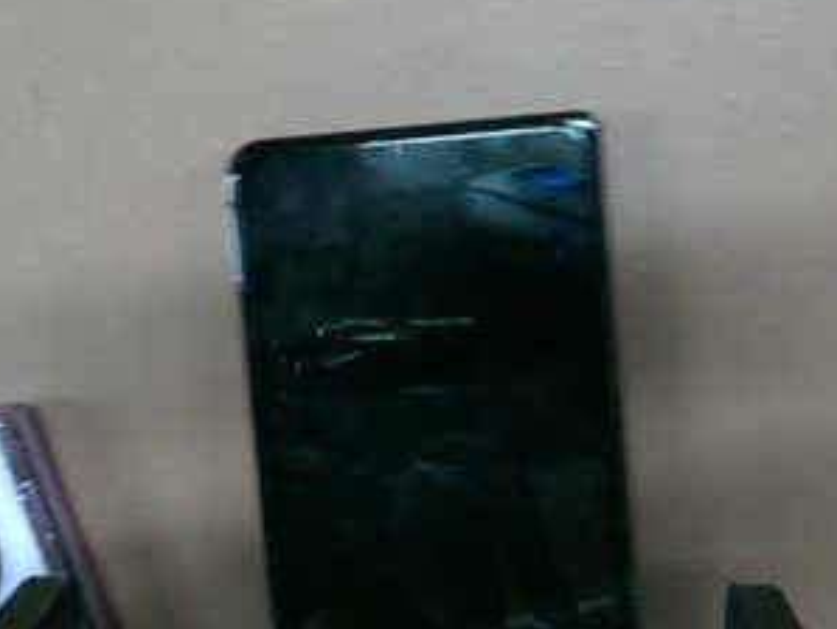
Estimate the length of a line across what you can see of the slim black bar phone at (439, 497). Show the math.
True span ≈ 7.0 cm
Edges: (261, 512), (625, 482)
Span in pixels = √((625 - 261)² + (512 - 482)²) = 365 px
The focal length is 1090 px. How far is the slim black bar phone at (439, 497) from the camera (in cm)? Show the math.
Depth = focal length × true span / span in pixels = 1090 × 7.0 / 365 = 20.9 cm
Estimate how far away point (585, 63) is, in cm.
21.0
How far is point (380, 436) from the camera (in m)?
0.206
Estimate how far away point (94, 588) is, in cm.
22.2
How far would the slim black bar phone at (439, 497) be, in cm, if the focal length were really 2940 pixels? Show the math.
Depth = focal length × true span / span in pixels = 2940 × 7.0 / 365 = 56.4 cm
